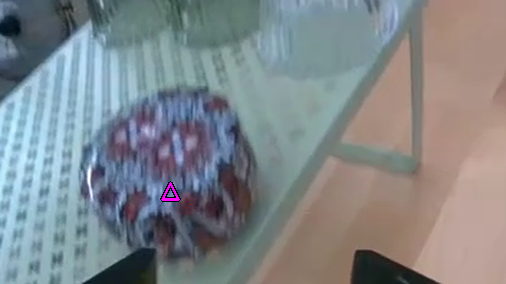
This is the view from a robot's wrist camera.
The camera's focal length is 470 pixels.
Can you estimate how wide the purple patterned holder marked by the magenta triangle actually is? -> 57mm.
